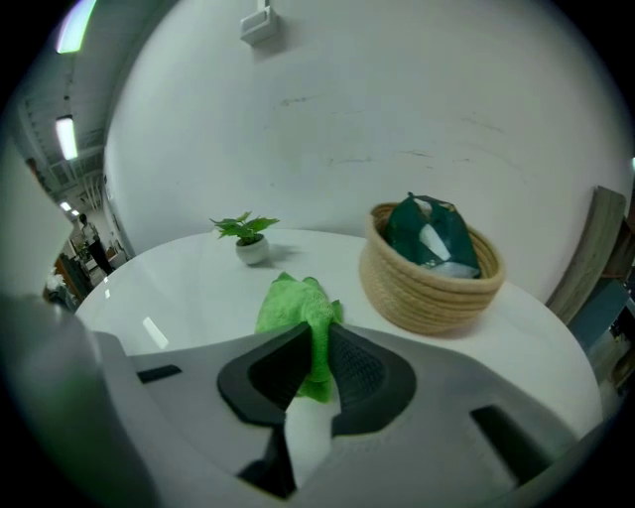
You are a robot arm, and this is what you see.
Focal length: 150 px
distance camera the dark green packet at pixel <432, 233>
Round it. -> Close to 14 centimeters.
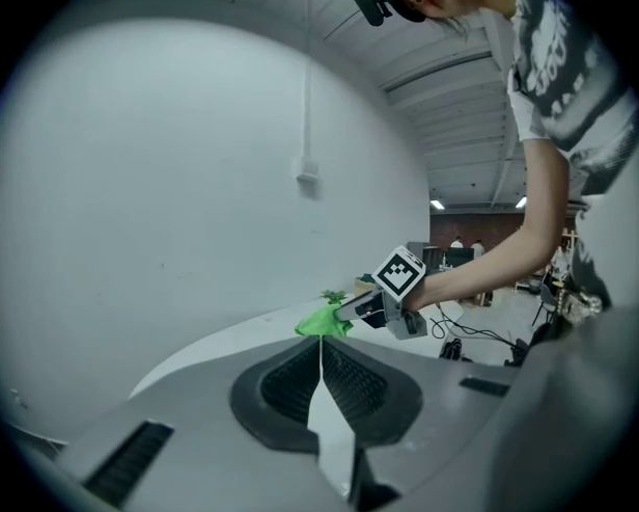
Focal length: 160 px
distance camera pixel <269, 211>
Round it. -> Close to 56 centimeters.
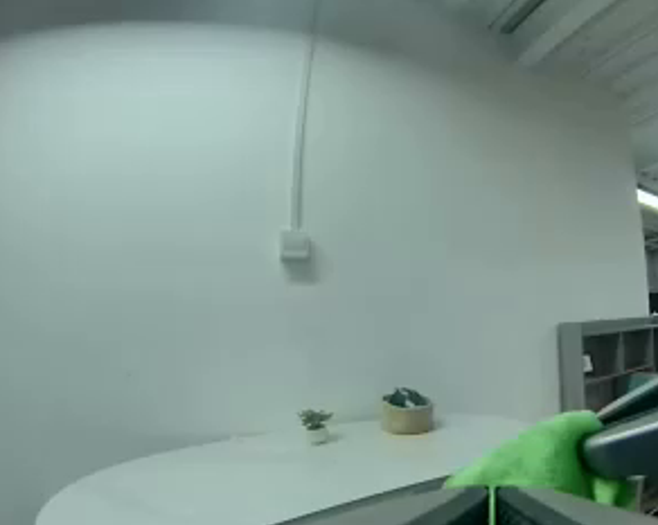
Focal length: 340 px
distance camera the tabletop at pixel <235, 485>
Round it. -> Close to 70 centimeters.
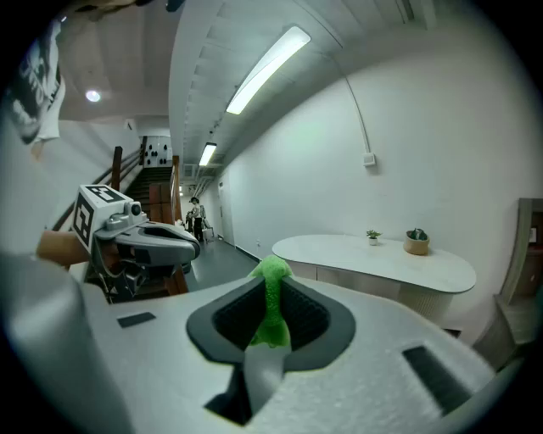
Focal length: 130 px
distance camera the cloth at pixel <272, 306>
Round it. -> Close to 10 centimeters.
